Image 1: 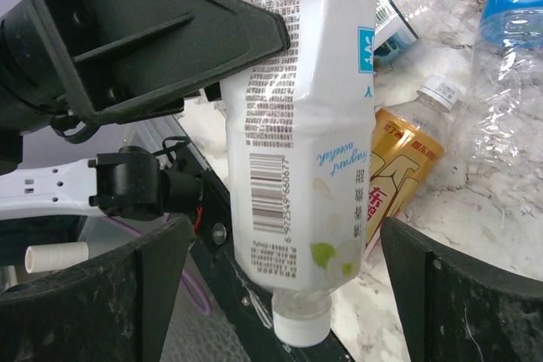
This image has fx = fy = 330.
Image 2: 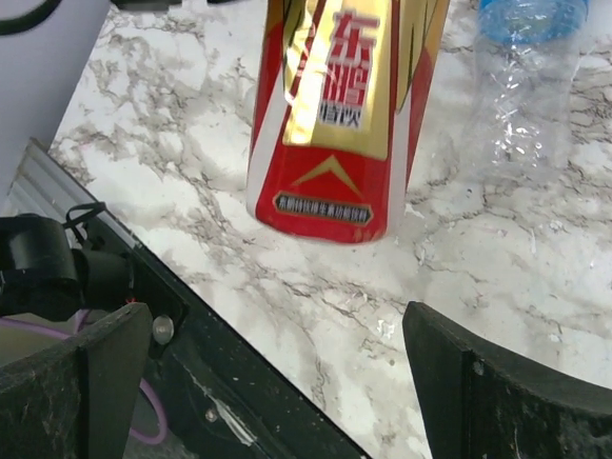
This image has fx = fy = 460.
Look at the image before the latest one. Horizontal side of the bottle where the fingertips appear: left
